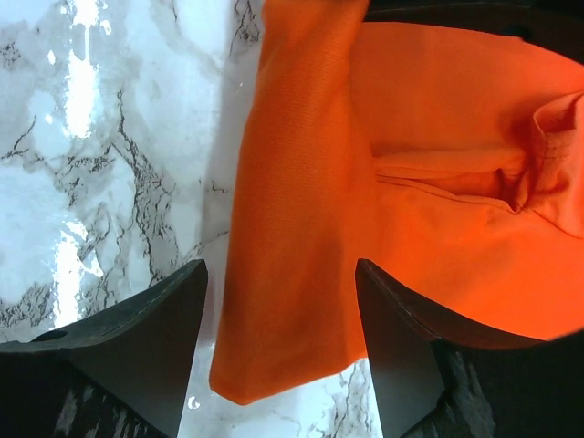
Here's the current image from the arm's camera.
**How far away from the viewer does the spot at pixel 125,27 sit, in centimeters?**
Approx. 15.6 centimeters.

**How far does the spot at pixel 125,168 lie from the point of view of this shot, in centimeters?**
Approx. 16.1 centimeters.

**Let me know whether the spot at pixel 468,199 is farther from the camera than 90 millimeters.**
Yep.

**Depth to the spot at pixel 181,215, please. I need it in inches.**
Approx. 6.7 inches.

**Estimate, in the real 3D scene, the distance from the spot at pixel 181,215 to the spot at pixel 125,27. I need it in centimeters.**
Approx. 8.6 centimeters.

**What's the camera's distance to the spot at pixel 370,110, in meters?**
Approx. 0.189 meters.

